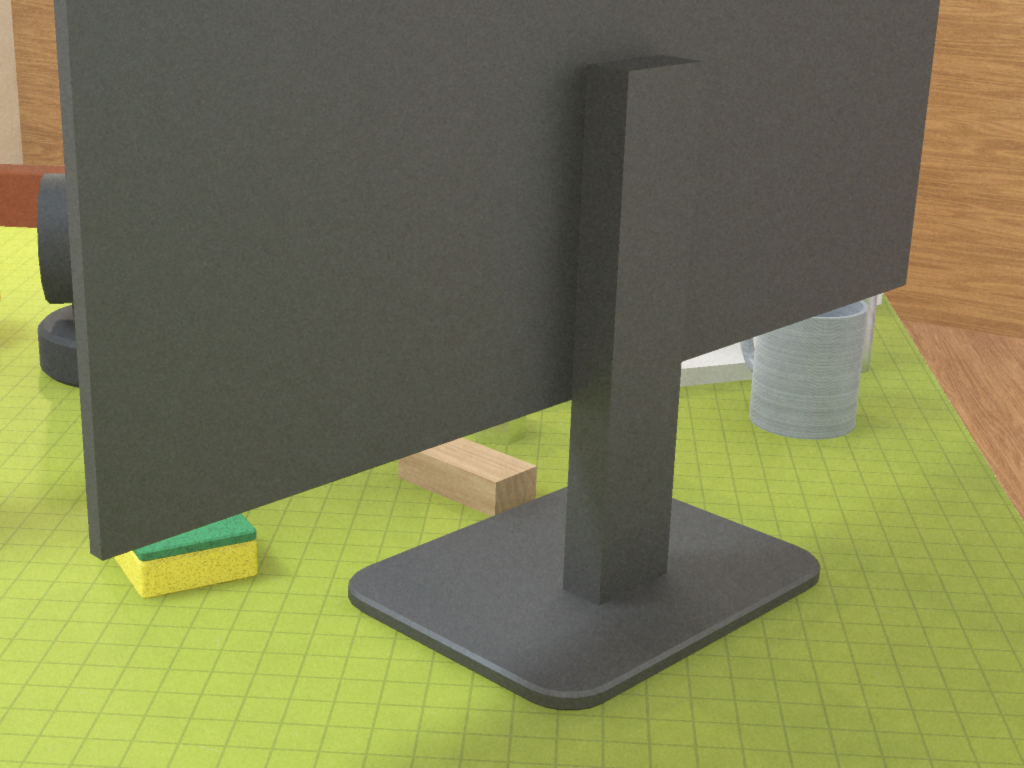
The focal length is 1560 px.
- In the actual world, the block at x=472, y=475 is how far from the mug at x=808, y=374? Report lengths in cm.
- 25.5 cm
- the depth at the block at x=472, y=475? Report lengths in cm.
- 92.1 cm
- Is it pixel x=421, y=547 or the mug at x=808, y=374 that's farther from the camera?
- the mug at x=808, y=374
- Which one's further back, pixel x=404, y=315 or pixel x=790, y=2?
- pixel x=790, y=2
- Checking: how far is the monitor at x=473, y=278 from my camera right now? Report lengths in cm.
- 70.4 cm
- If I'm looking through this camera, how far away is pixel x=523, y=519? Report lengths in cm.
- 89.2 cm
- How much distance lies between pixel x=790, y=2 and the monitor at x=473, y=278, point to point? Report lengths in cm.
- 25.7 cm
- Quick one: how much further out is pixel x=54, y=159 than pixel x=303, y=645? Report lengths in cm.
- 482.2 cm
